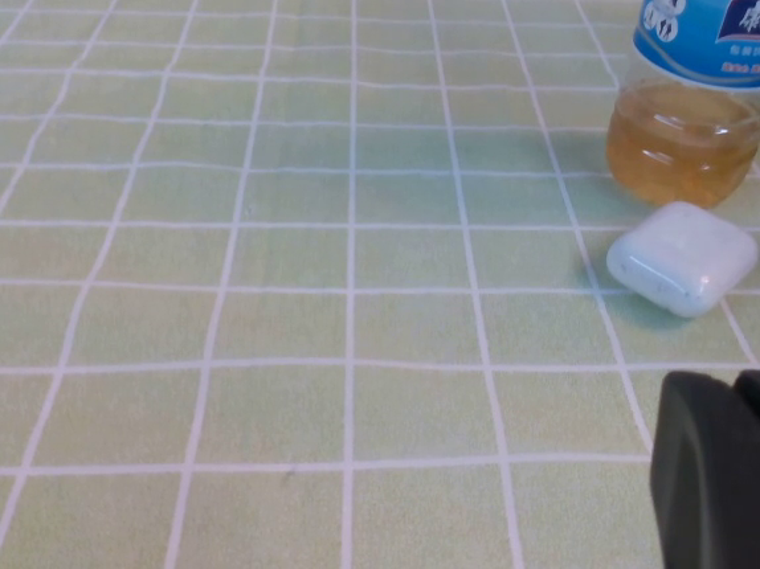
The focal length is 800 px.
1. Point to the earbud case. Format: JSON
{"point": [681, 258]}
